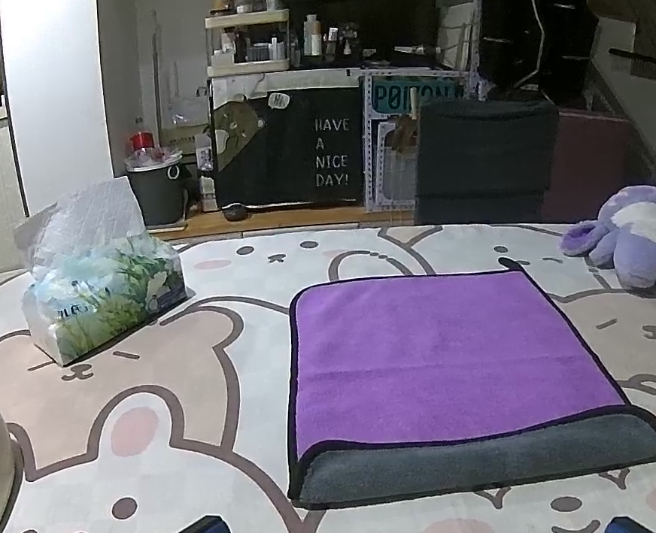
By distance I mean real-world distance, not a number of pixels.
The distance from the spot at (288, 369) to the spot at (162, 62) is 7.7 ft.
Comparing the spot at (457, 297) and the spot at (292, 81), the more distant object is the spot at (292, 81).
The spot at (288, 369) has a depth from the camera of 1.7 ft.
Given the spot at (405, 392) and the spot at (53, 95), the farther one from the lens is the spot at (53, 95).
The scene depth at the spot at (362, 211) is 7.9 ft.
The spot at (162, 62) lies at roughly 8.1 ft from the camera.
